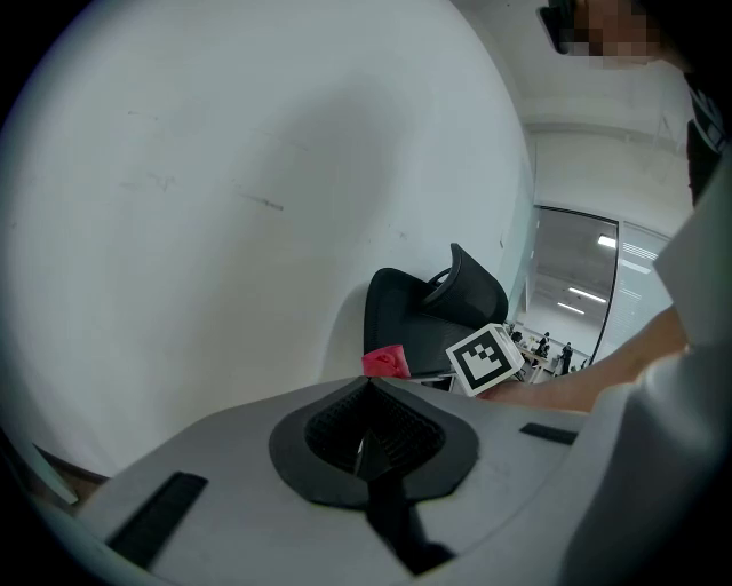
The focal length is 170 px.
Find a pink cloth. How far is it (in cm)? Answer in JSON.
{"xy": [387, 361], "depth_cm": 25.8}
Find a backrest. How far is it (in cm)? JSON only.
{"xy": [471, 300], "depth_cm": 40.4}
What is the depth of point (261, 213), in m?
0.214
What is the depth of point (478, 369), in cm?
16.8
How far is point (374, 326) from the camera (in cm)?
31.0
